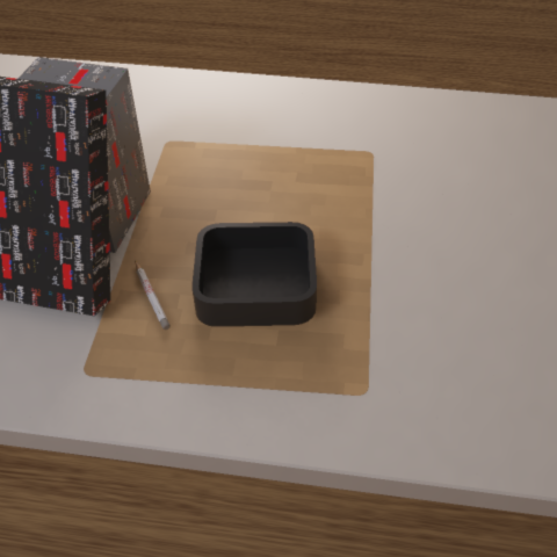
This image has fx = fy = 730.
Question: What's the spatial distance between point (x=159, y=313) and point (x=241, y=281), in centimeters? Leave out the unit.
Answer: 9

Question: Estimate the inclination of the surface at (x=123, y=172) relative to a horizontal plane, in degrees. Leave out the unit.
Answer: 90

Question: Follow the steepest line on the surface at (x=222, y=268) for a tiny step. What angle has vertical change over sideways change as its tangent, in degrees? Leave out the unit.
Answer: 0

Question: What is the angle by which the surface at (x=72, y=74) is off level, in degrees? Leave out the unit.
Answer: 0

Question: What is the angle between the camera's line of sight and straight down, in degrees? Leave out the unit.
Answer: 44

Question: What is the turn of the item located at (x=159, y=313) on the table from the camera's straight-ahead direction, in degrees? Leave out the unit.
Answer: 24

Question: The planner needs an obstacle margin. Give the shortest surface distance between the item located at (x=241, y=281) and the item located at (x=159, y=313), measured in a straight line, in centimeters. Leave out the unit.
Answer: 3

